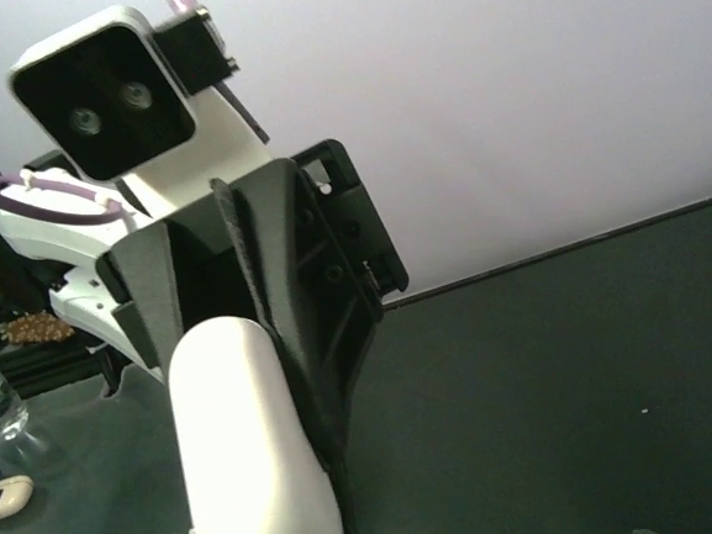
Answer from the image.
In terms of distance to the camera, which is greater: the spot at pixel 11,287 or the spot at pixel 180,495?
spot at pixel 180,495
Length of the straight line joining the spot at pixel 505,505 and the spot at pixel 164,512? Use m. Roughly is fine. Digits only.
0.35
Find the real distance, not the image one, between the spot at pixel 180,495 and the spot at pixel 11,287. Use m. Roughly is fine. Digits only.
0.28
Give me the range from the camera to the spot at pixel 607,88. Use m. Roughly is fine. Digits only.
0.70
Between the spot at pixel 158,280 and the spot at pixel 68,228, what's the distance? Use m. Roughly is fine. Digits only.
0.28
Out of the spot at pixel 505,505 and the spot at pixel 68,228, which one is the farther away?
spot at pixel 505,505
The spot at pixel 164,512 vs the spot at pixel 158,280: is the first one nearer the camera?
no
